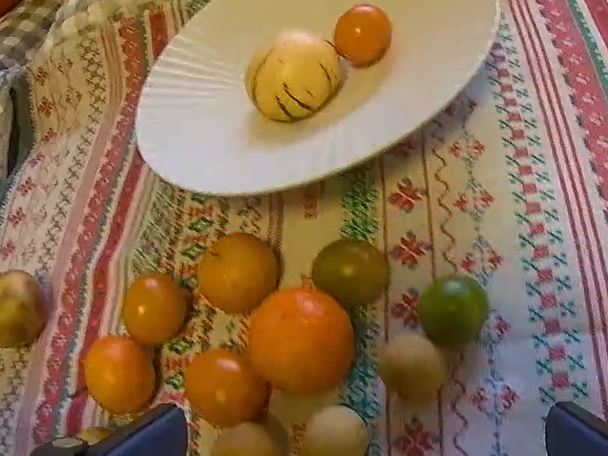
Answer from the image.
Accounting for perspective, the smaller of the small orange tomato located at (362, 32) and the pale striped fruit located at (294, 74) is the small orange tomato.
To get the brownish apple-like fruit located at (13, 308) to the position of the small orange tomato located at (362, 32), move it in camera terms 21.1 cm to the right, 15.4 cm up and 0.0 cm back.
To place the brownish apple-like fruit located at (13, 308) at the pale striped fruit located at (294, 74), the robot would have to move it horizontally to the right in the image.
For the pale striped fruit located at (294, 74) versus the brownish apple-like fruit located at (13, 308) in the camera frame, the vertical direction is up.
